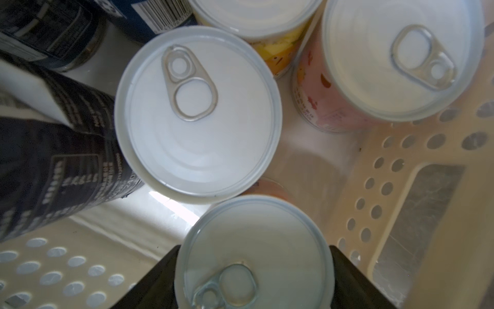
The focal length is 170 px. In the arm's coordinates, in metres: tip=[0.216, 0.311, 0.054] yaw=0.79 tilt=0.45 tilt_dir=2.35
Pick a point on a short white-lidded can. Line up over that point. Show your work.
Short white-lidded can: pixel (198, 101)
Going straight down, the gripper lands at: (253, 254)
Offset right in the picture ≈ -0.027 m
Offset up in the picture ≈ 0.075 m
Picture right, in the arm's axes = (cos(yaw), sin(yaw)) = (cos(0.79), sin(0.79)) = (0.704, 0.710)
Picture up, in the arm's axes = (-sin(yaw), cos(yaw)) = (-0.710, 0.704)
Move = offset right × picture right + offset up × picture up = -0.027 × (0.704, 0.710) + 0.075 × (-0.710, 0.704) = (-0.072, 0.034) m
Target = tip + move = (0.216, 0.311) + (-0.072, 0.034) = (0.144, 0.345) m
Distance to move = √((-0.072)² + 0.034²) = 0.080 m
Lined up before moving (within 0.02 m)? 0.080 ≥ 0.02, so no
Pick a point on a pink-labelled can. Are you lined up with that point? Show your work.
Pink-labelled can: pixel (388, 61)
Going straight down, the gripper lands at: (253, 254)
Offset right in the picture ≈ 0.064 m
Offset up in the picture ≈ 0.093 m
Picture right, in the arm's axes = (cos(yaw), sin(yaw)) = (cos(0.79), sin(0.79)) = (0.704, 0.710)
Picture up, in the arm's axes = (-sin(yaw), cos(yaw)) = (-0.710, 0.704)
Move = offset right × picture right + offset up × picture up = 0.064 × (0.704, 0.710) + 0.093 × (-0.710, 0.704) = (-0.021, 0.111) m
Target = tip + move = (0.216, 0.311) + (-0.021, 0.111) = (0.195, 0.422) m
Distance to move = √((-0.021)² + 0.111²) = 0.113 m
Lined up (within 0.02 m)? 0.113 ≥ 0.02, so no
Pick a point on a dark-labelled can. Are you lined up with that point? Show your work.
Dark-labelled can: pixel (52, 32)
Going straight down, the gripper lands at: (253, 254)
Offset right in the picture ≈ -0.127 m
Offset up in the picture ≈ 0.122 m
Picture right, in the arm's axes = (cos(yaw), sin(yaw)) = (cos(0.79), sin(0.79)) = (0.704, 0.710)
Picture up, in the arm's axes = (-sin(yaw), cos(yaw)) = (-0.710, 0.704)
Move = offset right × picture right + offset up × picture up = -0.127 × (0.704, 0.710) + 0.122 × (-0.710, 0.704) = (-0.176, -0.004) m
Target = tip + move = (0.216, 0.311) + (-0.176, -0.004) = (0.040, 0.307) m
Distance to move = √((-0.176)² + (-0.004)²) = 0.176 m
Lined up (within 0.02 m)? 0.176 ≥ 0.02, so no
